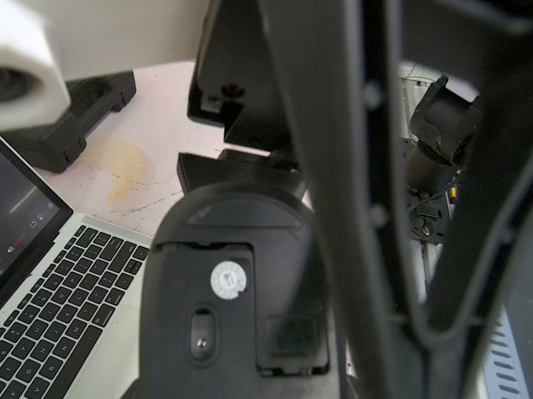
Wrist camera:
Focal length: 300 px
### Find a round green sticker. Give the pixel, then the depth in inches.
I don't see any round green sticker in this image.

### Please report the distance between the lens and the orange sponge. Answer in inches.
I can't see the orange sponge here.

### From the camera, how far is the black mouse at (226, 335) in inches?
3.1 in.

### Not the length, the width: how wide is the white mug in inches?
This photo doesn't show any white mug.

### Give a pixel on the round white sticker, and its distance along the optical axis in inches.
(228, 280), 3.3 in

